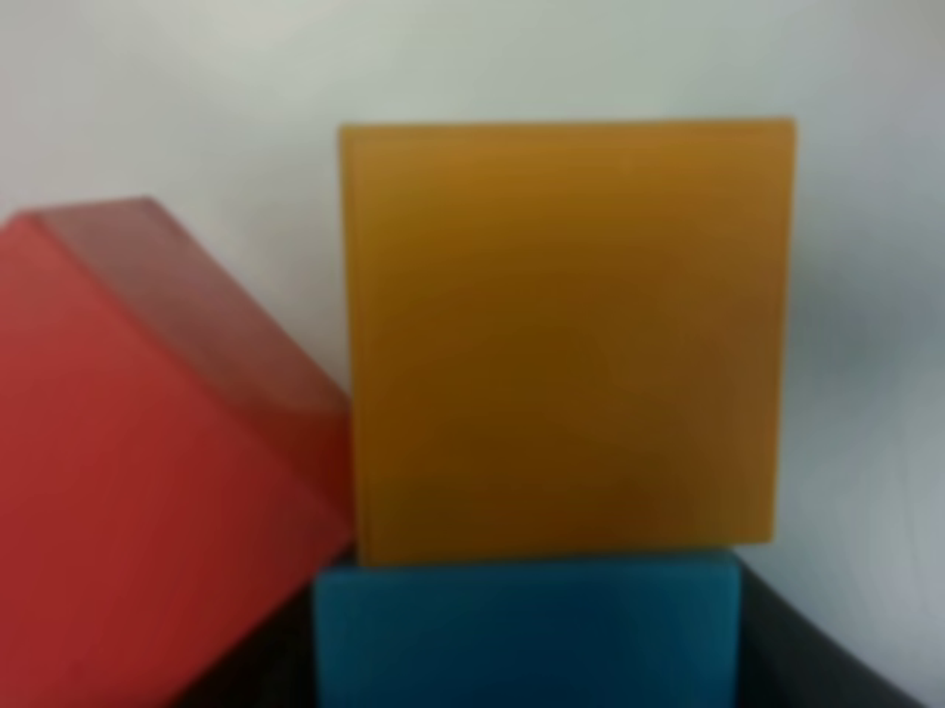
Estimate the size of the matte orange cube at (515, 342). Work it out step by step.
Actual span ≈ 4.0 cm
Endpoints: (353, 346), (781, 338)
Apparent span = √((781 − 353)² + (346 − 338)²) = 428 px
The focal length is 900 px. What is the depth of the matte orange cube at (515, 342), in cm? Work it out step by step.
Depth = focal length × actual span / apparent span = 900 × 4.0 / 428 = 8.4 cm
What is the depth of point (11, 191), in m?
0.12
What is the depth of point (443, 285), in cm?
8.0
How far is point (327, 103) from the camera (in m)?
0.12
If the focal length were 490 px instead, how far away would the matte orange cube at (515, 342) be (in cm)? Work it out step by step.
Depth = focal length × actual span / apparent span = 490 × 4.0 / 428 = 4.6 cm
